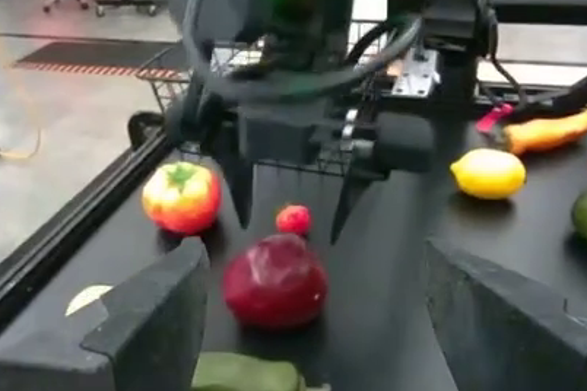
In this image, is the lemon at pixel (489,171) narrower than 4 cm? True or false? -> False
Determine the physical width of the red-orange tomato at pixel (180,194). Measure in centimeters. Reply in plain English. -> Maybe 7.9 cm.
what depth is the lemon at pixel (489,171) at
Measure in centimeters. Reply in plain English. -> 48.9 cm.
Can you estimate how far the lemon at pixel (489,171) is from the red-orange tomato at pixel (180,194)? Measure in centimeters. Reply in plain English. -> Around 31.8 cm.
